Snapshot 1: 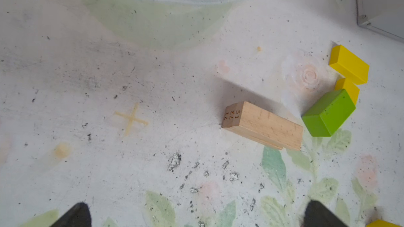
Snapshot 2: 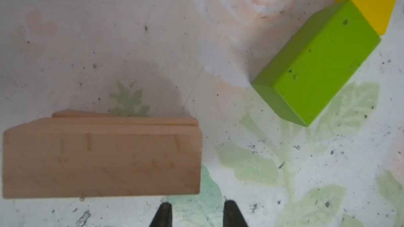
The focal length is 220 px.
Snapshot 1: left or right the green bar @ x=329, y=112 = right
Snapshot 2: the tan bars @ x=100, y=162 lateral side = left
